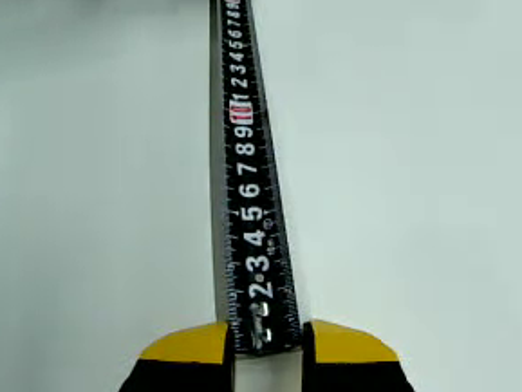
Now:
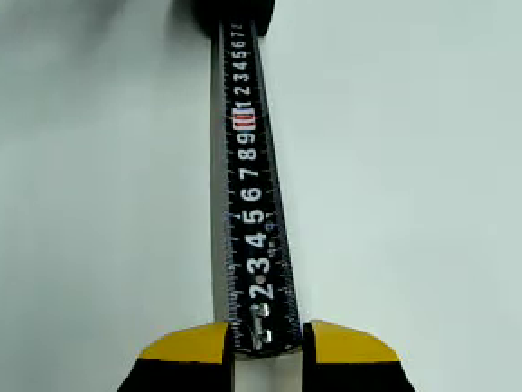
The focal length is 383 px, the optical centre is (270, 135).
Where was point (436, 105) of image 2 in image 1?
[412, 45]
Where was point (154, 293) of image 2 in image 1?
[155, 192]
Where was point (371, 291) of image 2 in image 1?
[352, 192]
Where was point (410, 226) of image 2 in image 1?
[388, 141]
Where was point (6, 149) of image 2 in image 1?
[21, 83]
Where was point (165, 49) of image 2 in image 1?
[166, 2]
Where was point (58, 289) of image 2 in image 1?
[67, 195]
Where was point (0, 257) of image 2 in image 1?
[14, 172]
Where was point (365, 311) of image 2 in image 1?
[348, 209]
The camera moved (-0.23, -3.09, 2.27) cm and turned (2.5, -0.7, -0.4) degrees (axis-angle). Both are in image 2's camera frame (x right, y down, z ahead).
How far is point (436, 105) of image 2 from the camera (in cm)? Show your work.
In image 1: (412, 45)
Lens distortion: too large to triangulate
Depth by eye ≈ 21.9 cm
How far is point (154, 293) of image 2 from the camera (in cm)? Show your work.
In image 1: (155, 192)
Lens distortion: too large to triangulate
Depth by eye ≈ 13.8 cm
